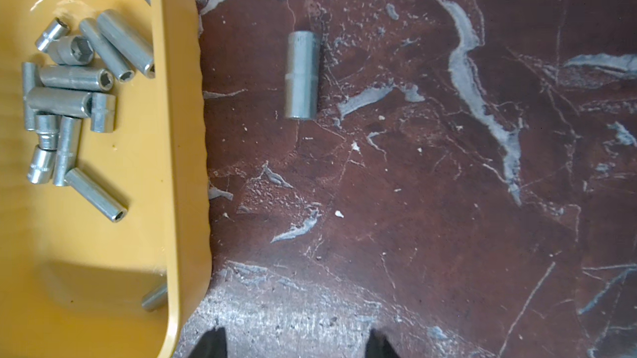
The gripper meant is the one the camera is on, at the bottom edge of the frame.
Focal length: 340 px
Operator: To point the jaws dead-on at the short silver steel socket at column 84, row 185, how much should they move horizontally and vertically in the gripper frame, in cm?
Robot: left: 14.5 centimeters, down: 3.2 centimeters
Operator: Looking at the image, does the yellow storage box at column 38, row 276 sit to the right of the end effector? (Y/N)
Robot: N
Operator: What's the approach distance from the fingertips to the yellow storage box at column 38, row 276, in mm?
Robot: 119 millimeters
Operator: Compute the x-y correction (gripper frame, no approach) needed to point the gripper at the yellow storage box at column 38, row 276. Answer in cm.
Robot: left: 18.7 centimeters, down: 9.5 centimeters
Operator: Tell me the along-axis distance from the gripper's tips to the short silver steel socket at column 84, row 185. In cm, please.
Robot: 13.6 centimeters
